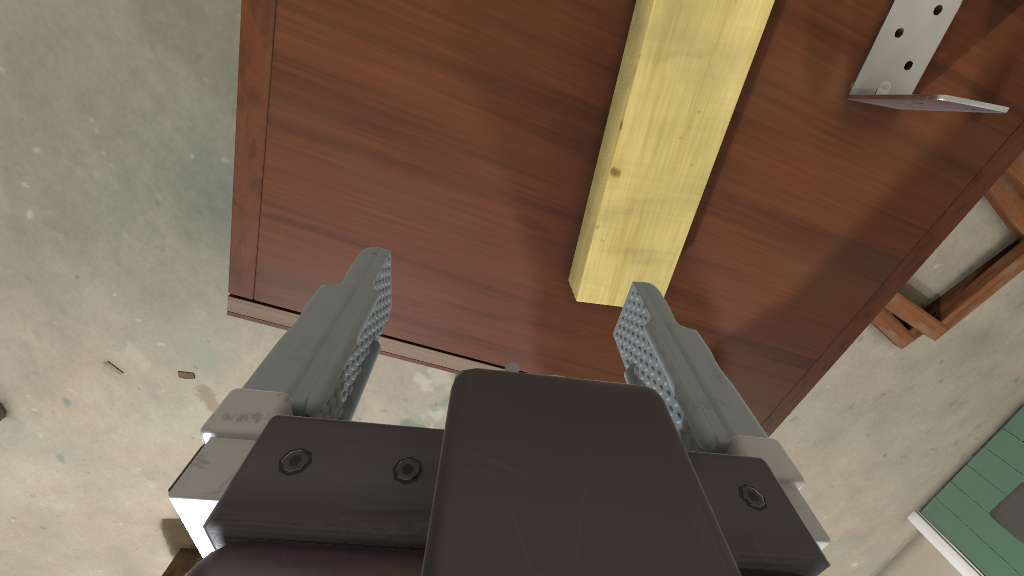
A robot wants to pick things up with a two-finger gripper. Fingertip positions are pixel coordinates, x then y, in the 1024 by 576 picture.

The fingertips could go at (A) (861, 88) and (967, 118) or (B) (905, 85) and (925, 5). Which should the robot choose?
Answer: A

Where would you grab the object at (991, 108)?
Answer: [[901, 127], [931, 77]]

